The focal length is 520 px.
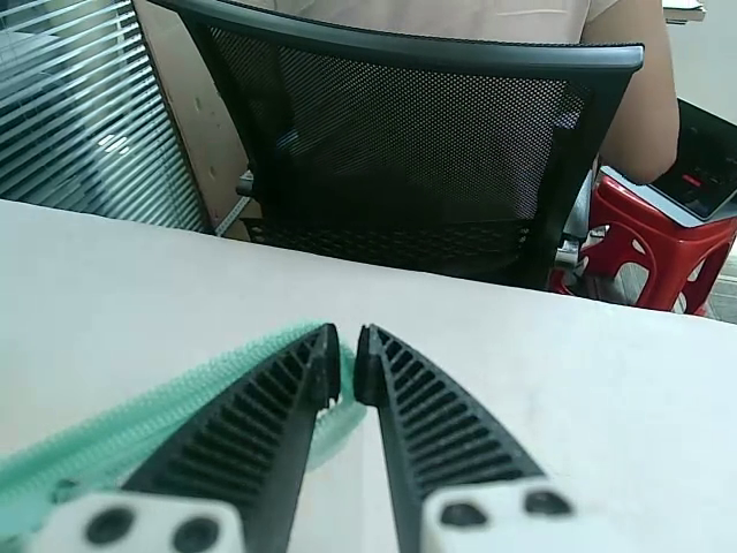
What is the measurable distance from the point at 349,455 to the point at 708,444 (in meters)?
0.22

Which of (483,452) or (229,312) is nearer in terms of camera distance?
(483,452)

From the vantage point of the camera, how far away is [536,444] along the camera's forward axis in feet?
1.06

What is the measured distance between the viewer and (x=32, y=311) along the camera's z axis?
0.39 meters

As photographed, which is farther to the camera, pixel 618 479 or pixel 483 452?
pixel 618 479

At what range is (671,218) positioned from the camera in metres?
1.09

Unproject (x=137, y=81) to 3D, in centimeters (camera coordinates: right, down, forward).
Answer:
(-53.5, -42.9, 114.4)

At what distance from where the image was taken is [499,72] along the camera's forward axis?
49.3 centimetres

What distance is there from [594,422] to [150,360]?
0.982 ft

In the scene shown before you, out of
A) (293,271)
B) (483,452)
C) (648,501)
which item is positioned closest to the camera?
(483,452)

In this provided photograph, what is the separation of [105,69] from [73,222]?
2.473ft

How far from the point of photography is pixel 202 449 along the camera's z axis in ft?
0.30

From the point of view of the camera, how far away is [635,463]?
31.5cm

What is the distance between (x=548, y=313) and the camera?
389mm

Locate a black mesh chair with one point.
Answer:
(404, 150)

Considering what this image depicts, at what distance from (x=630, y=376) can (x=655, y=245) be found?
896 millimetres

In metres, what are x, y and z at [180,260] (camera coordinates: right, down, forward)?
(-0.164, -0.013, 0.424)

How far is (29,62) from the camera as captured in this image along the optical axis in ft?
2.88

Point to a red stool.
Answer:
(645, 249)
